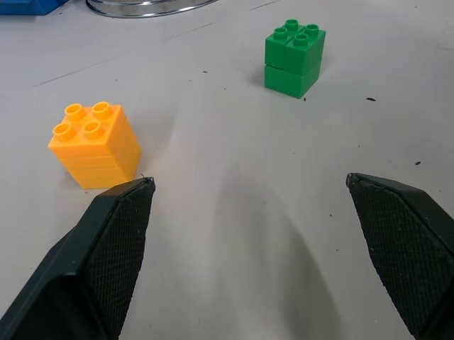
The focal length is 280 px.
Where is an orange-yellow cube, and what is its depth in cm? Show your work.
Pixel: (94, 144)
Endpoints: (58, 159), (132, 130)
Span in pixels = sqrt((132 - 58)**2 + (159 - 130)**2) = 79 px
True span ~ 4.0 cm
Depth = focal length * true span / span in pixels = 280 * 4.0 / 79 = 14.2 cm
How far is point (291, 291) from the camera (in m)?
0.114
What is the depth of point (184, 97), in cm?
20.9
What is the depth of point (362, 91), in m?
0.199
